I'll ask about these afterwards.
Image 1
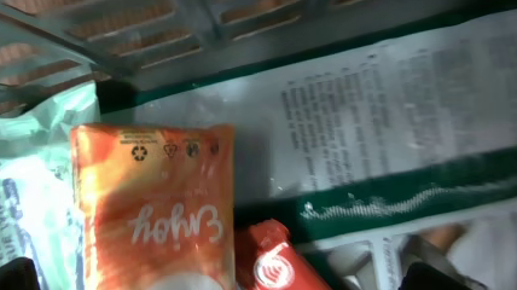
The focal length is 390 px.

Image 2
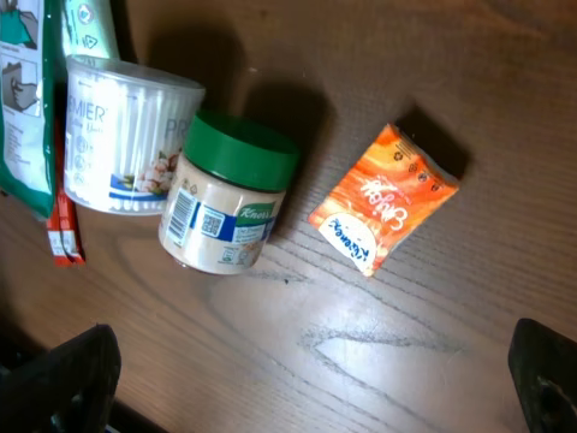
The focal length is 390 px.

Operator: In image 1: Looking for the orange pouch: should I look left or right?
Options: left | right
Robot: left
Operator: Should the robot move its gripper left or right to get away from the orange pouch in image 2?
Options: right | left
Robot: left
